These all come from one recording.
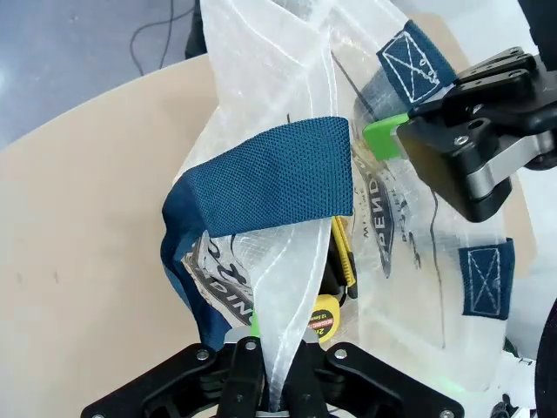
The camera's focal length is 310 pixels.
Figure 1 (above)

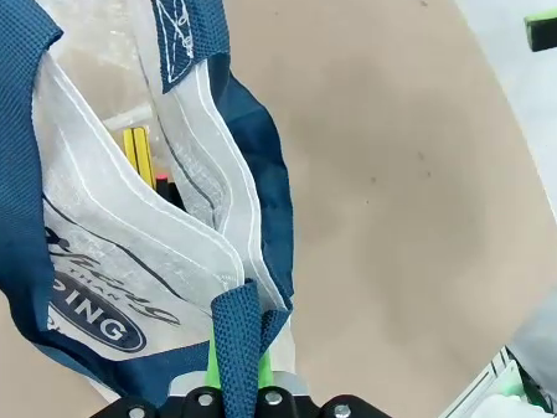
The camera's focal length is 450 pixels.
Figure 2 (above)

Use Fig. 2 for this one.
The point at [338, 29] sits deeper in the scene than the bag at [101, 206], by thirty-eight centimetres.
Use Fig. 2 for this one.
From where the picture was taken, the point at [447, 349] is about forty-nine centimetres away.
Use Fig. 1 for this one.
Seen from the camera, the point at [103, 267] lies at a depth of thirty-four centimetres.
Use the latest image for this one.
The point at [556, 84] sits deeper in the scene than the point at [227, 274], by sixty-eight centimetres.
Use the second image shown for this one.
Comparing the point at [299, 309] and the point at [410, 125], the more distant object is the point at [410, 125].
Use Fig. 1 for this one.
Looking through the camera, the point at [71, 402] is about thirty-one centimetres away.
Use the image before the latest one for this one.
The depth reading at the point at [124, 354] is thirty-four centimetres.
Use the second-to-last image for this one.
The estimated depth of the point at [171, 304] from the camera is thirty-six centimetres.
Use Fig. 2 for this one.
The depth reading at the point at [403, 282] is forty-seven centimetres.
